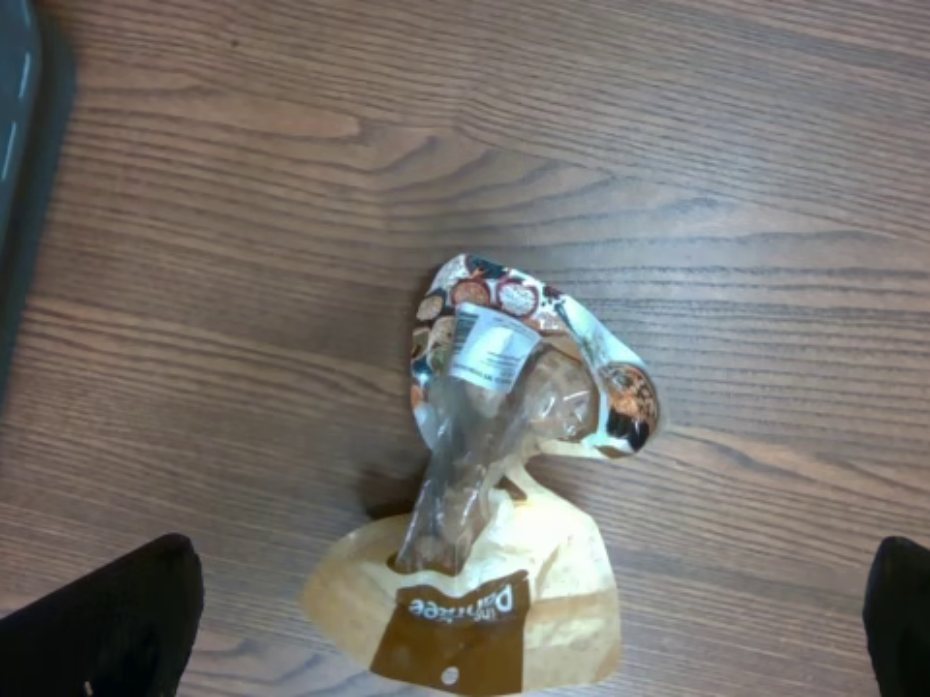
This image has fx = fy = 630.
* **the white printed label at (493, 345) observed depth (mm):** 290
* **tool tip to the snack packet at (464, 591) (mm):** 212
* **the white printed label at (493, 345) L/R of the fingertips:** left
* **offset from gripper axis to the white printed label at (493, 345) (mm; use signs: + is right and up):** -14, -53
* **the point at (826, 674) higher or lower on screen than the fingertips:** lower
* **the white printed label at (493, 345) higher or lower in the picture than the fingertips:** higher
